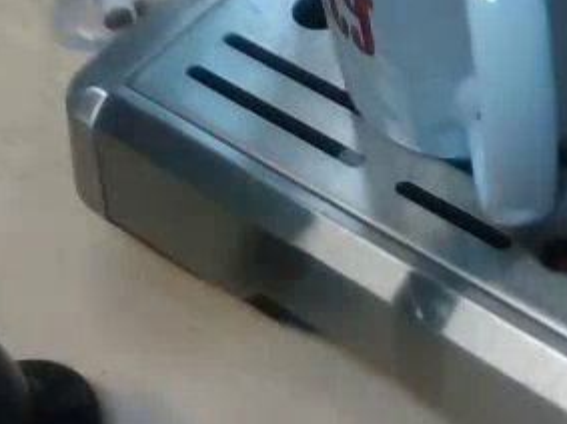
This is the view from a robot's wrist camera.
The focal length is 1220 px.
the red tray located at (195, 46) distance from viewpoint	no red tray in this image
Euclidean the spot at pixel (45, 93)–the spot at pixel (41, 1)	0.042 metres
sensor-to-tray located at (565, 401) distance	0.275 metres
